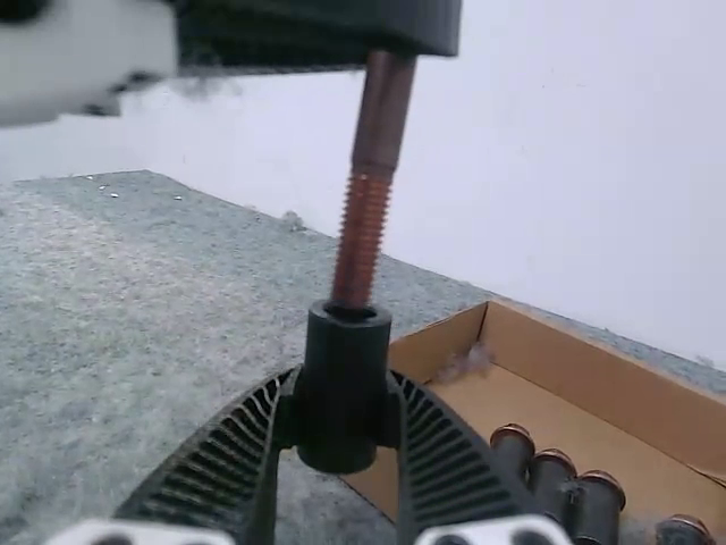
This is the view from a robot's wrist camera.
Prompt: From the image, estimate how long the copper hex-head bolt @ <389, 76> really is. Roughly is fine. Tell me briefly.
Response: The estimated length of the copper hex-head bolt @ <389, 76> is 5 cm.

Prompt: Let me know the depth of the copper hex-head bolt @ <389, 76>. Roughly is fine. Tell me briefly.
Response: From the lens, the copper hex-head bolt @ <389, 76> is about 9 cm away.

